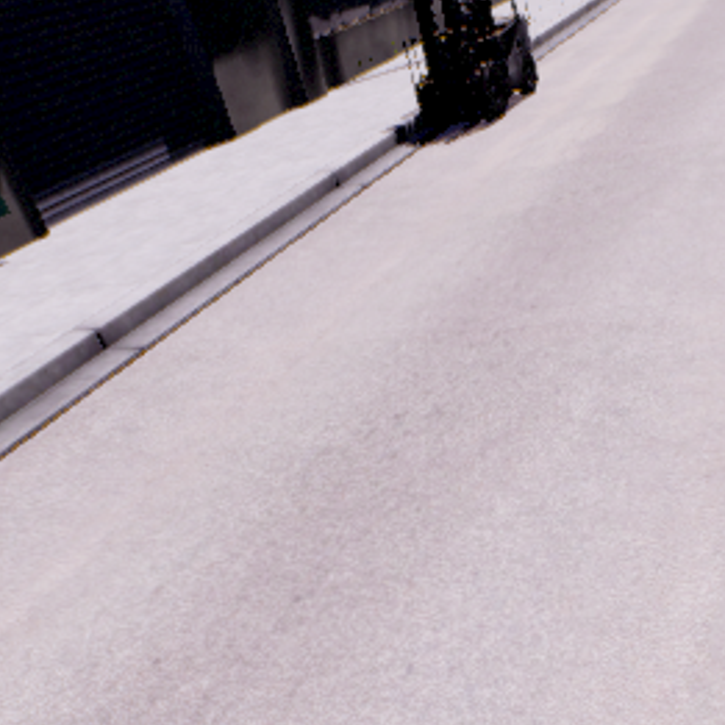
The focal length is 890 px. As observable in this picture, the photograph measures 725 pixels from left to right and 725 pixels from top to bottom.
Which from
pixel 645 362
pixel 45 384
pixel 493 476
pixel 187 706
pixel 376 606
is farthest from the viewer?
pixel 45 384

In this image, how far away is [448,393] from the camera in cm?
634

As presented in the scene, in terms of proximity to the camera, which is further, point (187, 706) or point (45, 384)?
point (45, 384)

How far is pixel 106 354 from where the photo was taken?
9.01 meters

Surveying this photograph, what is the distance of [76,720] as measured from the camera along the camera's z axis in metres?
4.17

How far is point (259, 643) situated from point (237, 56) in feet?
51.1

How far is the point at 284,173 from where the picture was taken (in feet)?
45.5

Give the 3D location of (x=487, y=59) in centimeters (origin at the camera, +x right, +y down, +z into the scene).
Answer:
(206, -441, 1489)

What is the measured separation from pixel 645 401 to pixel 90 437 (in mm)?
4330

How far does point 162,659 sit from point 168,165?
13.3 metres

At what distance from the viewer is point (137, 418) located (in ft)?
24.7

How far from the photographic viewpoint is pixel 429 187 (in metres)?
12.1

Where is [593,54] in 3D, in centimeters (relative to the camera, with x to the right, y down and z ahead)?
(470, -583, 1883)

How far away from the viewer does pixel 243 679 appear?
4.08m

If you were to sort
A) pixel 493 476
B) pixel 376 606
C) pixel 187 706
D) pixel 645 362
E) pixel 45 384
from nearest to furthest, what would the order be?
pixel 187 706
pixel 376 606
pixel 493 476
pixel 645 362
pixel 45 384

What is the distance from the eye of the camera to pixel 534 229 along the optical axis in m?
9.32

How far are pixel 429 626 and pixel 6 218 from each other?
1101 centimetres

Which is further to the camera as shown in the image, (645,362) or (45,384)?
(45,384)

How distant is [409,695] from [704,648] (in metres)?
1.27

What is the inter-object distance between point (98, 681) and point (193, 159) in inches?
538

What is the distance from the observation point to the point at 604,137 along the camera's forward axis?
12169 millimetres

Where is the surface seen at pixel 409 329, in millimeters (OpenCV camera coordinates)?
(438, -209, 7692)

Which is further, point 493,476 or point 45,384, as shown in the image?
point 45,384
